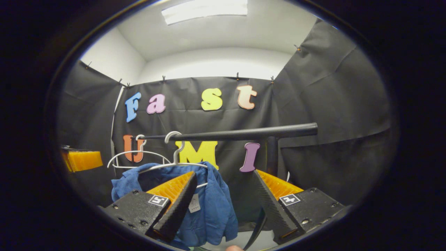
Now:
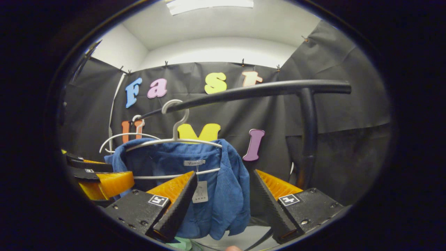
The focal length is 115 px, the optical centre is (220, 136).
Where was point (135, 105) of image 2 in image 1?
[135, 120]
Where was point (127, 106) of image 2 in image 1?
[127, 120]
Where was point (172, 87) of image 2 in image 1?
[170, 103]
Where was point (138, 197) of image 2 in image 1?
on the gripper
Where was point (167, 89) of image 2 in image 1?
[165, 105]
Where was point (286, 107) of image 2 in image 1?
[280, 119]
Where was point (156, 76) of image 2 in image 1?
[154, 91]
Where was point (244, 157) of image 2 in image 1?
[240, 169]
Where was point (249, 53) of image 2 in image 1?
[245, 65]
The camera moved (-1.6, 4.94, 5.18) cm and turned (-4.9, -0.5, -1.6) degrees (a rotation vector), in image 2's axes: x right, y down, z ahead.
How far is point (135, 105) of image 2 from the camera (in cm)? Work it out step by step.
In image 1: (135, 120)
Lens distortion: too large to triangulate
Estimated depth ≈ 76.5 cm
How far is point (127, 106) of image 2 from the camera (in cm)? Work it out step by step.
In image 1: (127, 120)
Lens distortion: too large to triangulate
Estimated depth ≈ 73.2 cm
